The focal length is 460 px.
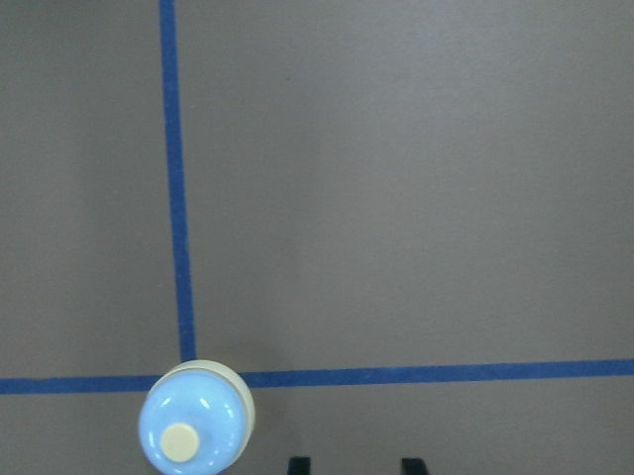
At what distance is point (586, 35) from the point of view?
27.7 cm

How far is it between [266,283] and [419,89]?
15.1 centimetres

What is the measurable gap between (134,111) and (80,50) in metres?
0.05

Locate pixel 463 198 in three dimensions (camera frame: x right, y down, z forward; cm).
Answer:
(8.9, -2.3, 27.8)

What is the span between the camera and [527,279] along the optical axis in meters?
0.28

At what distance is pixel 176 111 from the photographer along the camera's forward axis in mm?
285

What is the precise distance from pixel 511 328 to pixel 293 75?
20.3 cm

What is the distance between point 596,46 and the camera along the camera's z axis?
0.908ft

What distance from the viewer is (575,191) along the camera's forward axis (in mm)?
275

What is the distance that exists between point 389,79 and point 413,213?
8.4 cm

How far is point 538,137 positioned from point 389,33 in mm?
111

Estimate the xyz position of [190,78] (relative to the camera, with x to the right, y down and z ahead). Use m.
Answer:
(-0.079, -0.098, 0.285)

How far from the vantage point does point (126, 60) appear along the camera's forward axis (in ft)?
0.94

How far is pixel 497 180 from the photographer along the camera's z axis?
0.28 m

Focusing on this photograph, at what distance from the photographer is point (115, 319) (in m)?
0.28

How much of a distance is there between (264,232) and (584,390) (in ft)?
0.70

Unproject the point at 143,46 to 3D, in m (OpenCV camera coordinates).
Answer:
(-0.109, -0.119, 0.287)

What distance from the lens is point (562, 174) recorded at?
0.905ft
